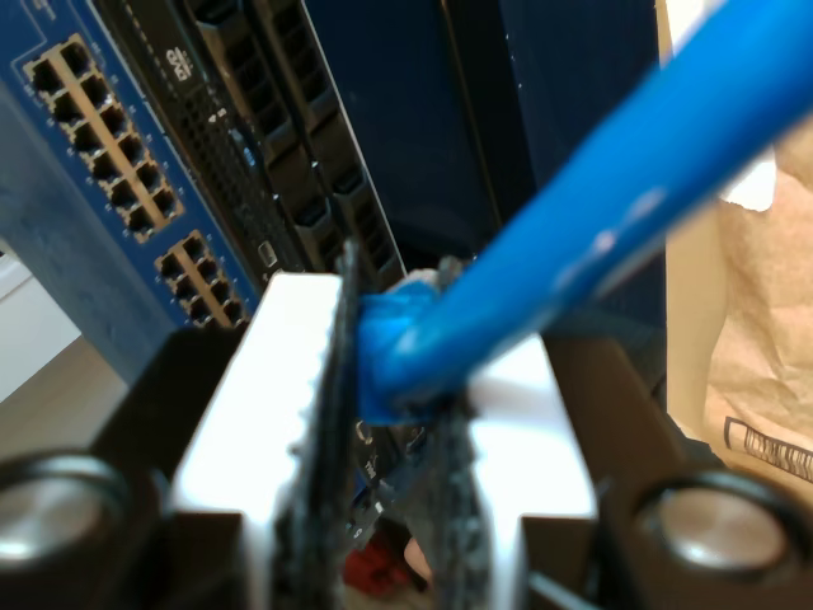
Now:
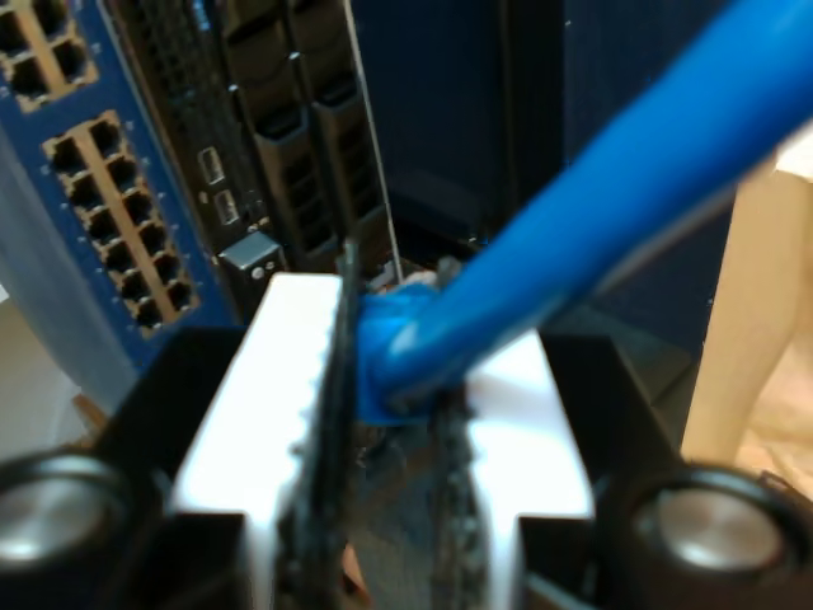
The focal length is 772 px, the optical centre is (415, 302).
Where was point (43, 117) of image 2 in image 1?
[154, 243]
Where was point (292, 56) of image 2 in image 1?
[315, 165]
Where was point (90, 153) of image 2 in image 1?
[187, 261]
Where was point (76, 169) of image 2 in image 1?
[179, 274]
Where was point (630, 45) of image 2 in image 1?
[571, 98]
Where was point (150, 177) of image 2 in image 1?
[227, 269]
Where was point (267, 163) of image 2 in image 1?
[307, 243]
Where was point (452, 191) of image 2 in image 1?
[451, 220]
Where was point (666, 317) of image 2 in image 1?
[640, 302]
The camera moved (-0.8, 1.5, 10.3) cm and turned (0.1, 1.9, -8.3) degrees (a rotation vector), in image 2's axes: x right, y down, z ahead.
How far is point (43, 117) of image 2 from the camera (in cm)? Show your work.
In image 1: (154, 243)
Lens distortion: small
Without the rotation = (154, 243) rotated by (-0.1, -1.9, 8.3) degrees = (137, 204)
Disparity in x = 137 - 43 = 94 px
Pixels from centre = 137 - 415 = -278 px
Depth = (focal length × move right - pixels from centre × move ahead) / disparity = (772 × (-0.8) - (-278) × 10.3) / 94 = (-617.6 - (-2863.4)) / 94 = 2245.8 / 94 = 23.9 cm
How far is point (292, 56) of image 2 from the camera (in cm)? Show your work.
In image 1: (315, 165)
Lens distortion: small
Without the rotation = (315, 165) rotated by (-0.1, -1.9, 8.3) degrees = (310, 151)
Disparity in y = 151 - 56 = 95 px
Pixels from centre = 151 - 302 = -151 px
Depth = (focal length × move down - pixels from centre × move ahead) / disparity = (772 × 1.5 - (-151) × 10.3) / 95 = (1158 - (-1555.3)) / 95 = 2713.3 / 95 = 28.6 cm
